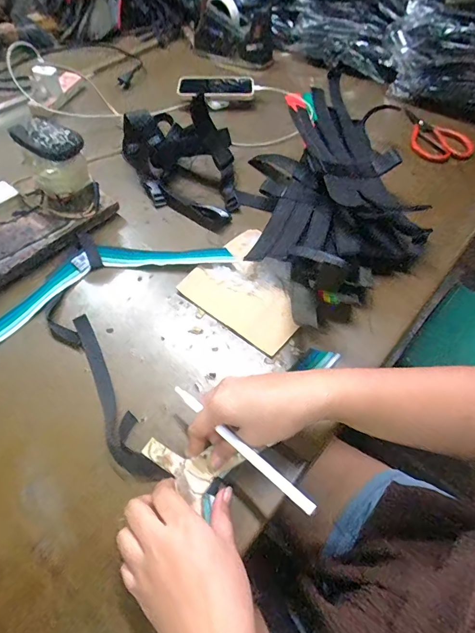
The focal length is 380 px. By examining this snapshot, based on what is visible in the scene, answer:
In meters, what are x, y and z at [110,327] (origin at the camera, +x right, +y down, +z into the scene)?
(-0.152, 0.014, 0.455)

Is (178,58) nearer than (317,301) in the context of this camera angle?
No

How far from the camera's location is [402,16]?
2.298ft

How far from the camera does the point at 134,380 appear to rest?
415 millimetres

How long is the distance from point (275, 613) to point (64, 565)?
0.237 meters

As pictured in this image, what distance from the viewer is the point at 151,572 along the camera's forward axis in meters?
0.260

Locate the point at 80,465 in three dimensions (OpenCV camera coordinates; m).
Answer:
(-0.151, 0.144, 0.361)

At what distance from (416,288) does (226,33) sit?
72.3 centimetres

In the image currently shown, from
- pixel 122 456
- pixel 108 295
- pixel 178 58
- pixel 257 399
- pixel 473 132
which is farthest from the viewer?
pixel 178 58

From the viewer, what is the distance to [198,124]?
566 millimetres

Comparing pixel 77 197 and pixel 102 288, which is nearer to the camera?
pixel 102 288

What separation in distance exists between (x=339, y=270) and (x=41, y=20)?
1119 mm

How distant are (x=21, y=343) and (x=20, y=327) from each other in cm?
2.3

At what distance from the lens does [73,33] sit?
0.994 meters

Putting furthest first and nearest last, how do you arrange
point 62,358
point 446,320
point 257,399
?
point 446,320, point 62,358, point 257,399

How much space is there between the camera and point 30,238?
0.510 meters

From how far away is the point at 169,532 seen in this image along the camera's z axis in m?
0.268

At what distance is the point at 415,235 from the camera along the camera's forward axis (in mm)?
499

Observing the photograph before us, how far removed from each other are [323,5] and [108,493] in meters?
0.965

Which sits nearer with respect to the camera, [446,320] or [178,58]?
[446,320]

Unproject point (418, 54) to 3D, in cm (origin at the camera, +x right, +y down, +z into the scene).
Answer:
(32.9, -47.6, 70.7)

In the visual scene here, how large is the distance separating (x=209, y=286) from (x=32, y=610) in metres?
0.357

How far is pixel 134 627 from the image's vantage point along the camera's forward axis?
0.288 m
